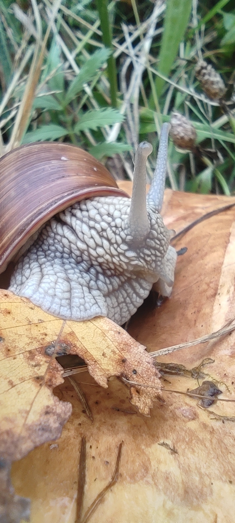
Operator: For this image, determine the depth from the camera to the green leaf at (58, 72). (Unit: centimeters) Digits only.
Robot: 16.3
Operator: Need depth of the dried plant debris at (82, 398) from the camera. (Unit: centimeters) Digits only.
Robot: 8.1
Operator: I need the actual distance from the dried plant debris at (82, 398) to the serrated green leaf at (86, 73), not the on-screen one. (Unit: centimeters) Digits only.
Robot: 11.4
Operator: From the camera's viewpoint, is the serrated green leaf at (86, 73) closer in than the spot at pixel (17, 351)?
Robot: No.
